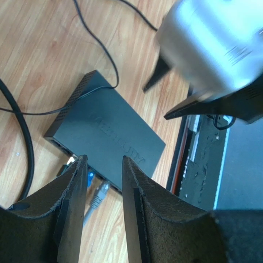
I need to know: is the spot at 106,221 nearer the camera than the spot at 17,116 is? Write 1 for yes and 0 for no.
0
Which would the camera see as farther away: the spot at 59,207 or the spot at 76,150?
The spot at 76,150
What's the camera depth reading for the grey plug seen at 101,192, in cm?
Approximately 28.9 cm
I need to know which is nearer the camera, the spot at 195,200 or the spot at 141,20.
The spot at 141,20
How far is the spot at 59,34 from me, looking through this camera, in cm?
Approximately 27.6 cm
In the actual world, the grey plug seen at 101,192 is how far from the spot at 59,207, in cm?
Approximately 22.6 cm
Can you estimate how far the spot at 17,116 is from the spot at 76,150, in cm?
Approximately 7.2 cm
